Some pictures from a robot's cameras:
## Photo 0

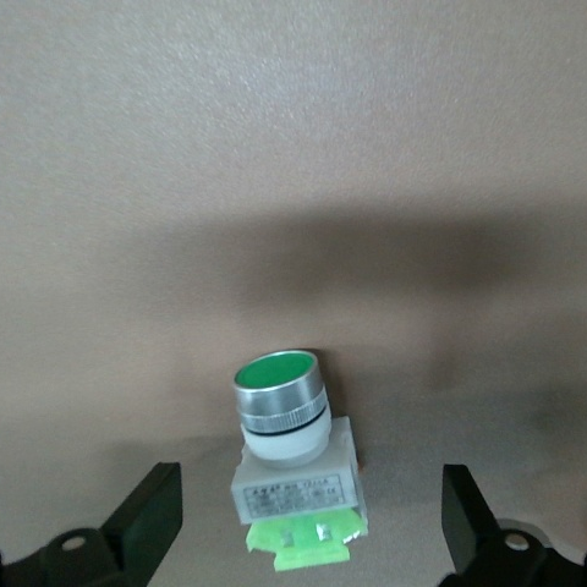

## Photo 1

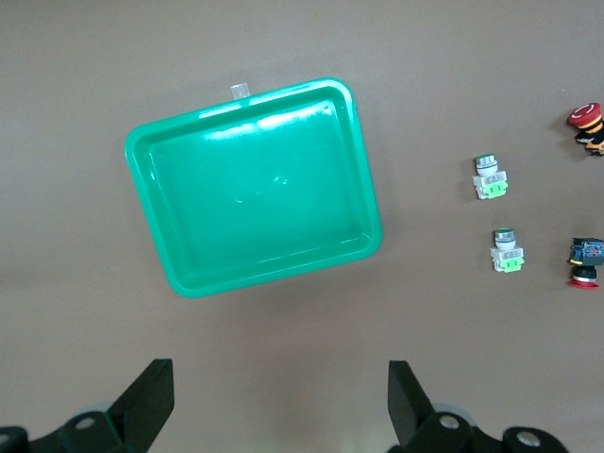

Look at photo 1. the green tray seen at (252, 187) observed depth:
55.4 centimeters
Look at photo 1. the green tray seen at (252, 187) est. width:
33.1 centimeters
